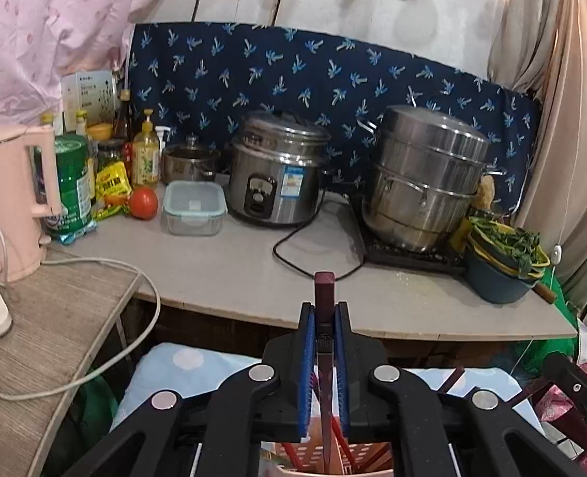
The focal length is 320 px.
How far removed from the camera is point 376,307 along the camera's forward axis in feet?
1.95

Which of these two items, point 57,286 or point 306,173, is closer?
point 57,286

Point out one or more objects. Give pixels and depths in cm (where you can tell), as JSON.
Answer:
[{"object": "brushed steel rice cooker", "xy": [274, 175], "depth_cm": 71.8}, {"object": "clear lidded plastic box", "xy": [193, 208]}, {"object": "tall stacked stainless steamer pot", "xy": [427, 182], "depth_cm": 63.5}, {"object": "smooth pink kettle", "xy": [16, 198]}, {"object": "grey counter", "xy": [230, 265], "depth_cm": 63.5}]

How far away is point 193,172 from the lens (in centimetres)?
87.1

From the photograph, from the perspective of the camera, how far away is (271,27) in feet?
2.61

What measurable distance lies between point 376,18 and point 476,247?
807mm

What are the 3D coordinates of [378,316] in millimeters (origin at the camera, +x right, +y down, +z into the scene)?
(158, 148, 573)

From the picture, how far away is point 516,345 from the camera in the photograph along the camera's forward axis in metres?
0.78

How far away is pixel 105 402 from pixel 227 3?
1177 mm

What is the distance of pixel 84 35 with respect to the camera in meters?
0.59

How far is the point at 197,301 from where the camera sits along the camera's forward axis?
52.5 cm

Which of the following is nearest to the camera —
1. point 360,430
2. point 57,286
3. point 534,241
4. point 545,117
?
point 360,430

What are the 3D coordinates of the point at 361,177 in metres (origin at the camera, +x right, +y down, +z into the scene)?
(0.234, -0.210, 1.067)

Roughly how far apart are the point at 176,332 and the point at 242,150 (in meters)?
0.44

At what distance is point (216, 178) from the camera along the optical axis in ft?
3.08

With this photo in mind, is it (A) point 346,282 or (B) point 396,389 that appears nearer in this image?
(B) point 396,389

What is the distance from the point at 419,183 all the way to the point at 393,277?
0.730 feet

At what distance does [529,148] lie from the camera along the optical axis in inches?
33.54
